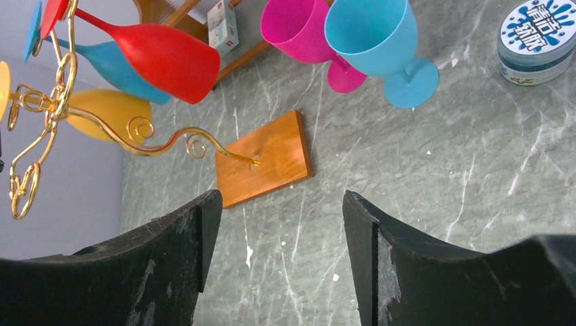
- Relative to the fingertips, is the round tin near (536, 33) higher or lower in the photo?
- higher
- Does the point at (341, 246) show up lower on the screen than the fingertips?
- yes
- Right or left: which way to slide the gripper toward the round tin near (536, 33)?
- right
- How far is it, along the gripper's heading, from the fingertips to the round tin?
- about 19 centimetres
